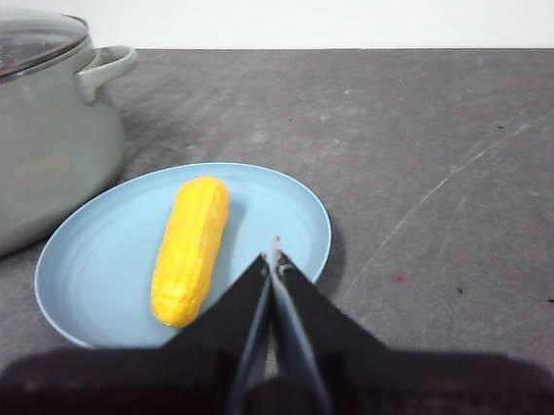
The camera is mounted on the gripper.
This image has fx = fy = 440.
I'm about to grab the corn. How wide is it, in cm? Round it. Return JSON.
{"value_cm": 4}
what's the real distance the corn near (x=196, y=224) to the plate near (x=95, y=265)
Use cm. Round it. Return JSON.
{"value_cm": 8}
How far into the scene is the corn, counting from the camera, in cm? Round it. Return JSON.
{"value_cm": 30}
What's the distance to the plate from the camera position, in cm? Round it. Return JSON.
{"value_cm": 32}
